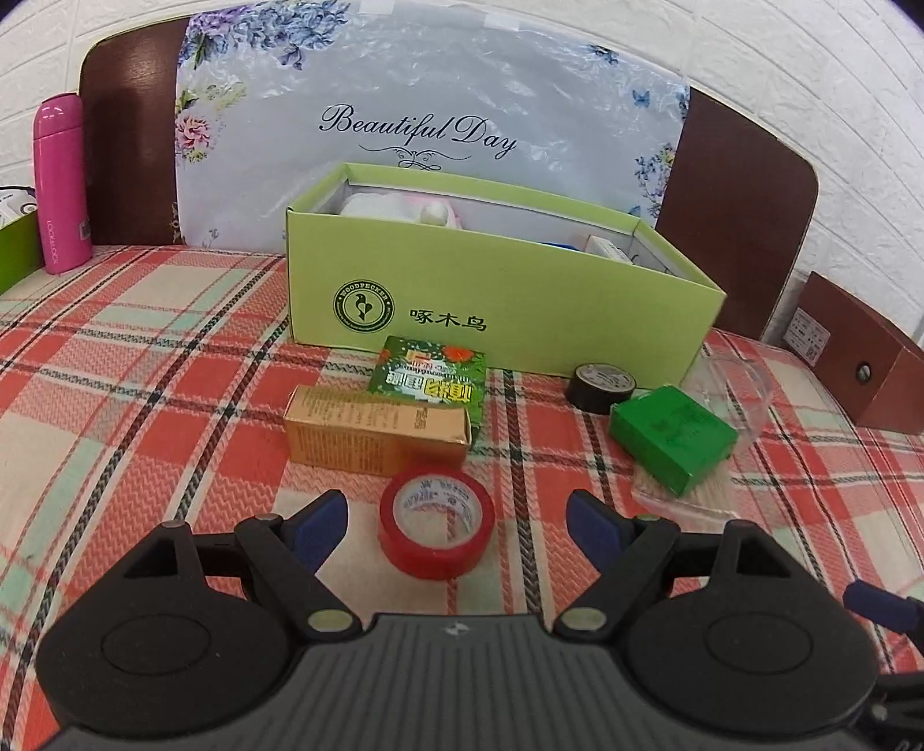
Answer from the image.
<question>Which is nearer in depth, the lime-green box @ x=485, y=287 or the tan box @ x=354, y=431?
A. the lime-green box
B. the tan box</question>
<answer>B</answer>
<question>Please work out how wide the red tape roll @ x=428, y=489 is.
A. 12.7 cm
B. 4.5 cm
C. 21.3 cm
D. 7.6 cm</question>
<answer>B</answer>
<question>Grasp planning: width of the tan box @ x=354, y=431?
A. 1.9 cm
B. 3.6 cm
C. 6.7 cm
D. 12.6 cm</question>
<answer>B</answer>
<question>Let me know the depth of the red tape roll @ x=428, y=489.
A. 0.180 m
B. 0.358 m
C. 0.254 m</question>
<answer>A</answer>
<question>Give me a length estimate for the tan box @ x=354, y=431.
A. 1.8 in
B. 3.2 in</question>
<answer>B</answer>
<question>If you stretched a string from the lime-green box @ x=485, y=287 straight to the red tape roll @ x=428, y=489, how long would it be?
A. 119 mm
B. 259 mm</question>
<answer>A</answer>
